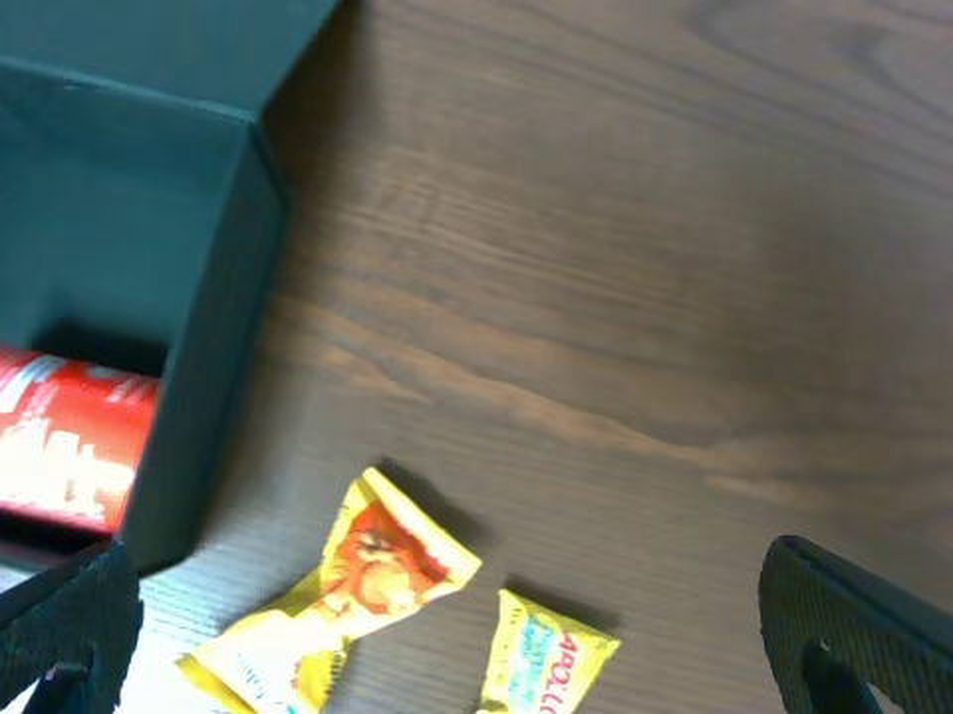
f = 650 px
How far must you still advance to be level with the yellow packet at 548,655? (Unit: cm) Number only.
12.2
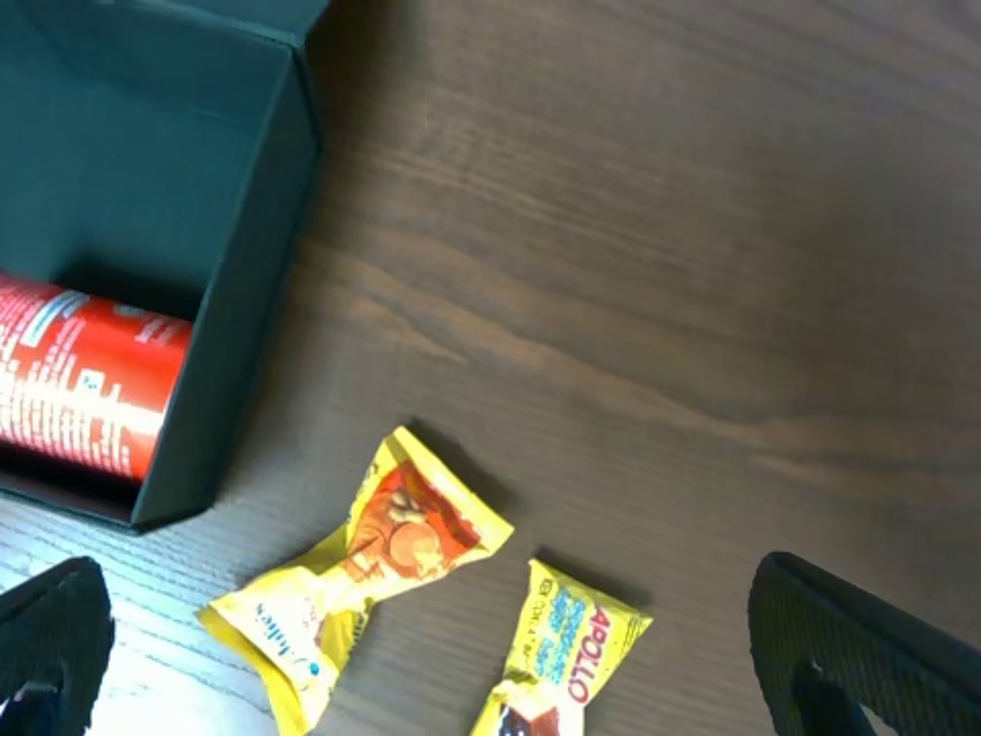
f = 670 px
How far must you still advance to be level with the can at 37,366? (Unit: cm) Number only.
13.7
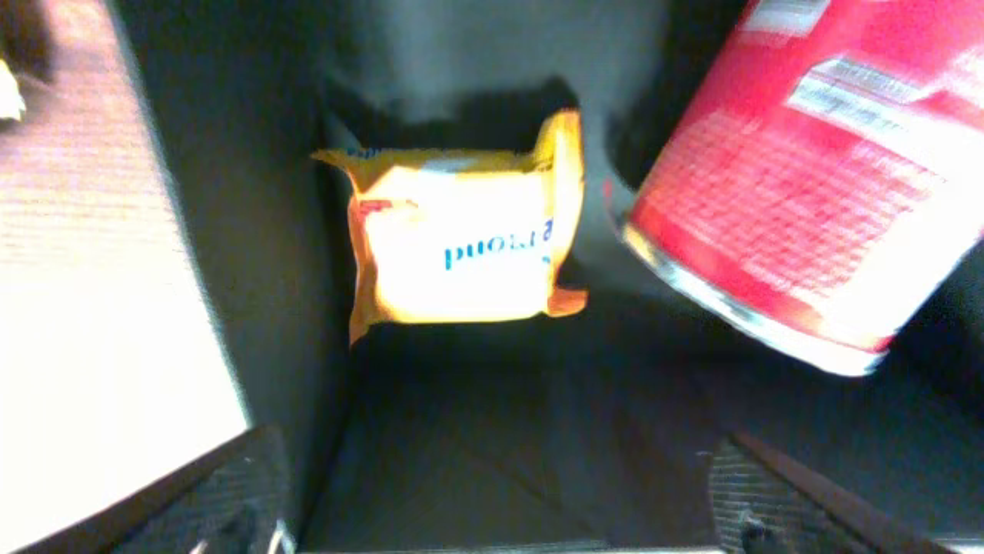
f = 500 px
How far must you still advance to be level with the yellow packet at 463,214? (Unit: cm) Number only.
5.9
